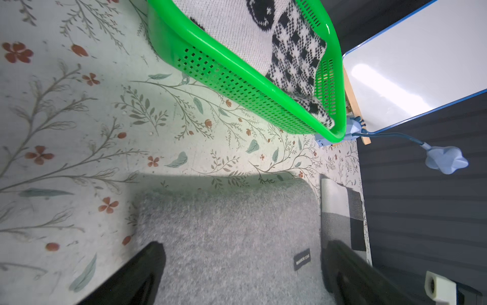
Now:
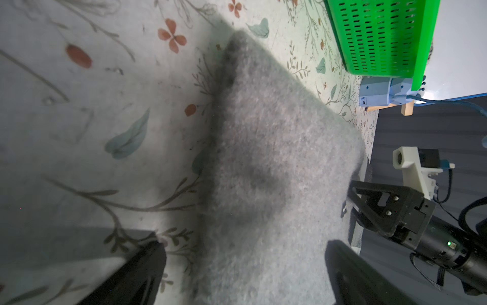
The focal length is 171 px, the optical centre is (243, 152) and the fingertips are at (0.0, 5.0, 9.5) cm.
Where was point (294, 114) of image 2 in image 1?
[192, 226]
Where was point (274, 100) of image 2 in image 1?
[170, 226]
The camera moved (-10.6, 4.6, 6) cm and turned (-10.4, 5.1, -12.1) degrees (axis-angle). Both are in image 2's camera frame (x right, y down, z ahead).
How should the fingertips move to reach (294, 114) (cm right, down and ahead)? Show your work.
Same point in image 1: (192, 226)
Lens distortion: small
Without the rotation = (192, 226) rotated by (10.4, -5.1, 12.1) degrees = (167, 180)
Parallax in x = 167 − 294 = -127 px
Pixels from centre = 167 − 243 = -76 px
Depth = (focal length × move right − pixels from centre × move ahead) ÷ parallax = (171 × (-10.6) − (-76) × 6) ÷ (-127) = (-1812.6 − (-456)) ÷ (-127) = -1356.6 ÷ (-127) = 10.7 cm
Right of the camera ≈ 3.2 cm
Down from the camera ≈ -2.2 cm
Offset = (right, down, depth) − fingertips = (3.2, -2.2, 10.7) − (0.0, 5.0, 9.5) = (3.2, -7.2, 1.2) cm
Between the fingers? no
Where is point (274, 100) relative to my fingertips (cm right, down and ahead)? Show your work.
Same point in image 1: (170, 226)
Lens distortion: small
Without the rotation = (170, 226) rotated by (10.4, -5.1, 12.1) degrees = (145, 176)
Parallax in x = 145 − 274 = -129 px
Pixels from centre = 145 − 243 = -98 px
Depth = (focal length × move right − pixels from centre × move ahead) ÷ parallax = (171 × (-10.6) − (-98) × 6) ÷ (-129) = (-1812.6 − (-588)) ÷ (-129) = -1224.6 ÷ (-129) = 9.5 cm
Right of the camera ≈ 1.7 cm
Down from the camera ≈ -2.7 cm
Offset = (right, down, depth) − fingertips = (1.7, -2.7, 9.5) − (0.0, 5.0, 9.5) = (1.7, -7.7, 0.0) cm
Between the fingers? no
